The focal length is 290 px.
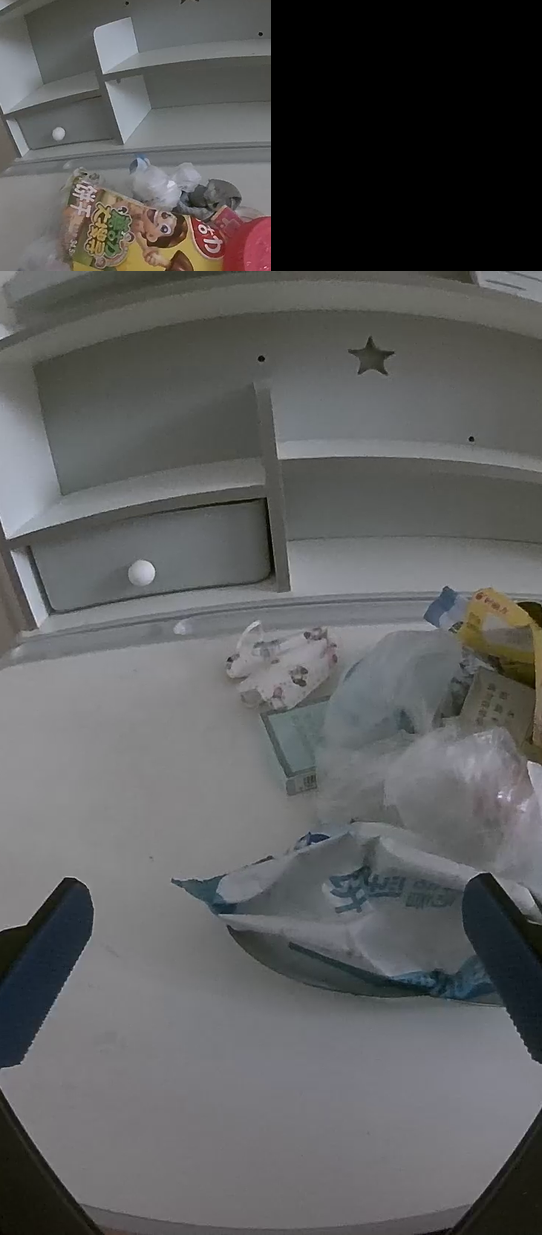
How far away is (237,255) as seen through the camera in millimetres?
172

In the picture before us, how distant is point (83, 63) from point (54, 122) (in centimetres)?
14.9

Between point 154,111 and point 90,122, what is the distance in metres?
0.14

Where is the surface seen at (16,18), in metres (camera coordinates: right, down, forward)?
(-0.283, -0.270, 0.586)

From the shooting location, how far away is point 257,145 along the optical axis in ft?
1.25

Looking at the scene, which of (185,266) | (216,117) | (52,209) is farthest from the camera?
(216,117)

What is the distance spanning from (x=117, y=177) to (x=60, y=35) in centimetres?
36.9

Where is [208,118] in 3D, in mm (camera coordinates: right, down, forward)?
(126, -32, 503)

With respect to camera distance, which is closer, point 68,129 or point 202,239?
point 202,239

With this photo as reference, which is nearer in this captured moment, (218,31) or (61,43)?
(218,31)

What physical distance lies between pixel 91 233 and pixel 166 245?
0.06 m

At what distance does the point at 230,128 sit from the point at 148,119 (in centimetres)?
17.0

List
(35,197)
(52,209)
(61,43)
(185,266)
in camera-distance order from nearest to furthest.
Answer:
(185,266) → (52,209) → (35,197) → (61,43)

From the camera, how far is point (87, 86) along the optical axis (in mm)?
496

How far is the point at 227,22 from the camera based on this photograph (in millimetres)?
474

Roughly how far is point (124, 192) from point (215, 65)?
0.675 feet

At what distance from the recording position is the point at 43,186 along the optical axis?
463 mm

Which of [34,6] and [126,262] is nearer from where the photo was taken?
[126,262]

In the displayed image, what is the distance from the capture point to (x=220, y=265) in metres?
0.18

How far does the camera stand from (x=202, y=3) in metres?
0.48

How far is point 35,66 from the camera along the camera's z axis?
65.4 centimetres

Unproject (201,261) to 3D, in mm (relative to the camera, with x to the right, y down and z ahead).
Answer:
(44, 89, 188)

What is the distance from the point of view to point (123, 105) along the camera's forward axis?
50.3 cm
